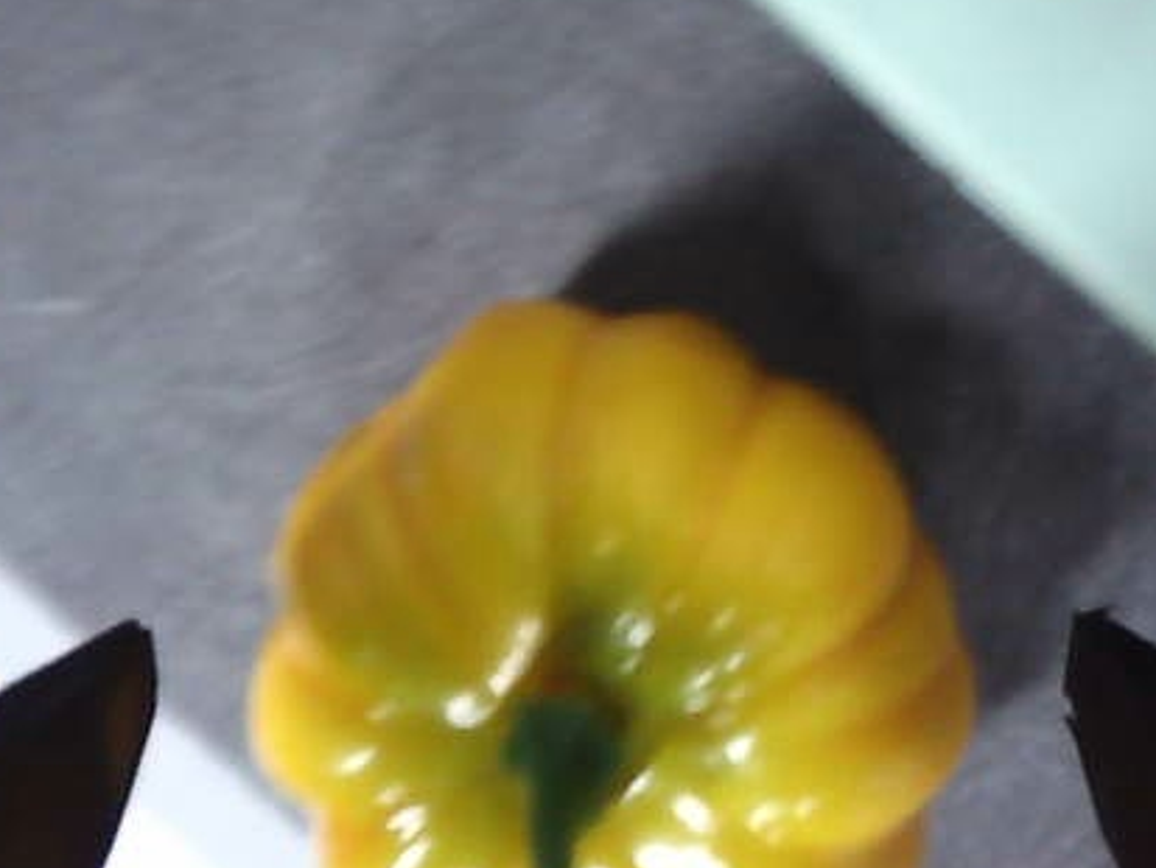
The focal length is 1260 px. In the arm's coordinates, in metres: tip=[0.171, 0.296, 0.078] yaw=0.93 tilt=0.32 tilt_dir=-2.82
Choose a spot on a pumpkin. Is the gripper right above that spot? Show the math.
Pumpkin: pixel (617, 656)
Spot straight below the gripper: (624, 653)
Offset right in the image ≈ -0.001 m
Offset up in the image ≈ -0.001 m
Image right, in the arm's axes = (cos(yaw), sin(yaw)) = (cos(0.93), sin(0.93)) = (0.598, 0.802)
Image up, in the arm's axes = (-sin(yaw), cos(yaw)) = (-0.802, 0.598)
Move = offset right × image right + offset up × image up = -0.001 × (0.598, 0.802) + (-0.001) × (-0.802, 0.598) = (0.000, -0.001) m
New position = tip + move = (0.171, 0.296) + (0.000, -0.001) = (0.171, 0.295) m
Distance to move = √(0.000² + (-0.001)²) = 0.001 m
Lined up (within 0.02 m)? 0.001 < 0.02, so yes
